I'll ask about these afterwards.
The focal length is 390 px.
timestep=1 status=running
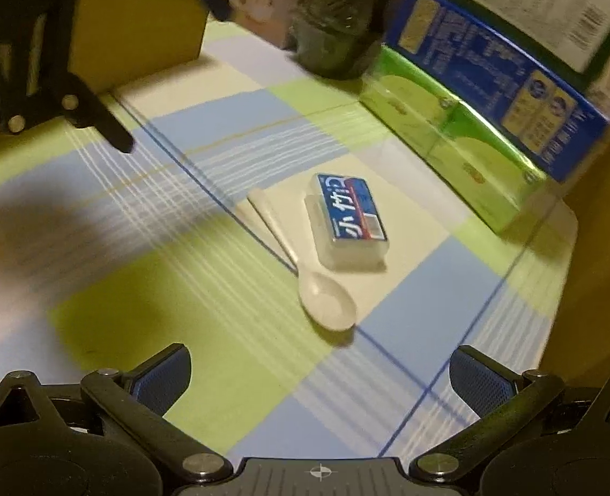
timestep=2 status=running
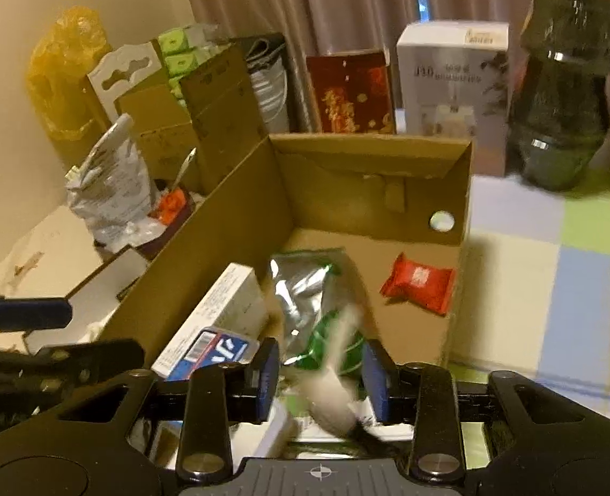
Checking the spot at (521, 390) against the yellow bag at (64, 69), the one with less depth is the spot at (521, 390).
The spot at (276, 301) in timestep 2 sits 16.2 inches from the camera.
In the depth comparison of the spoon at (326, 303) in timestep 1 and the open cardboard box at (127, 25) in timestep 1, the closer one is the spoon.
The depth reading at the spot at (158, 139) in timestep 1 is 14.5 inches.
